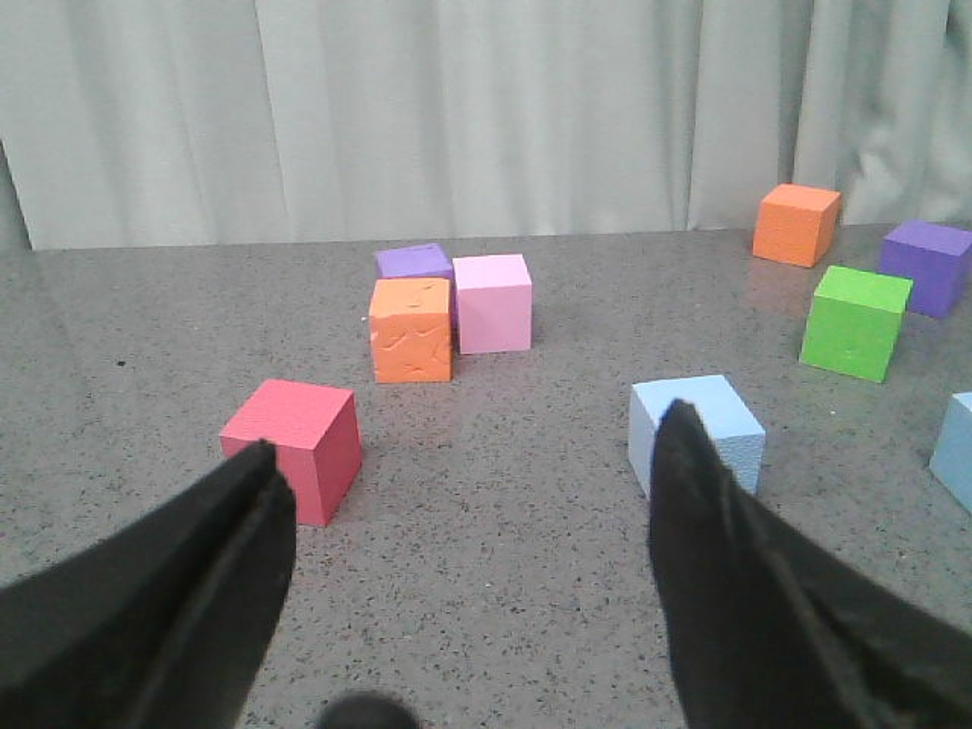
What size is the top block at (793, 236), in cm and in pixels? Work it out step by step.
True span: about 8.0 cm
Edges: (789, 263), (803, 186)
Span in pixels = sqrt((803 - 789)^2 + (263 - 186)^2) = 78 px
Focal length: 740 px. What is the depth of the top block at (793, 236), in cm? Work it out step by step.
Depth = focal length * true span / span in pixels = 740 * 8.0 / 78 = 75.9 cm
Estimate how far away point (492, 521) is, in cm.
45.1
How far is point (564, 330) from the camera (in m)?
0.649
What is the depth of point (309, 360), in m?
0.618
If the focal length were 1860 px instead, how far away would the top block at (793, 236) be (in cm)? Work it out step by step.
Depth = focal length * true span / span in pixels = 1860 * 8.0 / 78 = 190.8 cm
